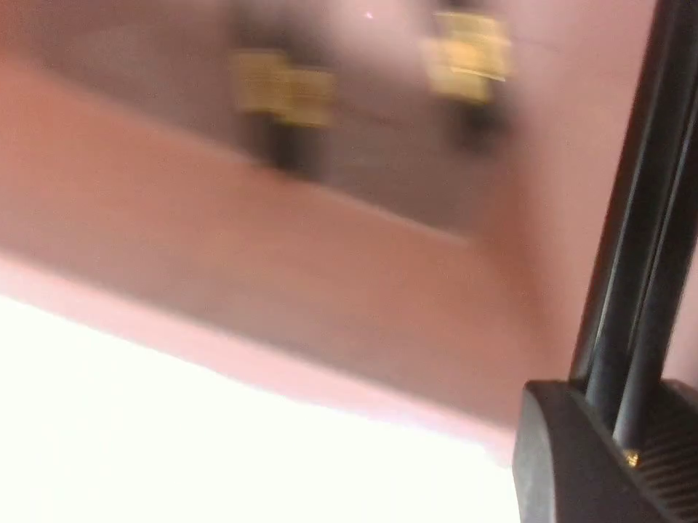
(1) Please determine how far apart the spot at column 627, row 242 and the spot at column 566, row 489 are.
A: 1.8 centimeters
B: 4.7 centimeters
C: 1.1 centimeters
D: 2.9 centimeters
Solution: B
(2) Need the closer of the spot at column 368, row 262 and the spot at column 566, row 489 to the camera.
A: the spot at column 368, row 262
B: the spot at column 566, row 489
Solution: B
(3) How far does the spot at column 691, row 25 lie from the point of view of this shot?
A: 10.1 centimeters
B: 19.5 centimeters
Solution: A
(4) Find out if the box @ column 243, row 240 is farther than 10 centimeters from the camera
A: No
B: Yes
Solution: B
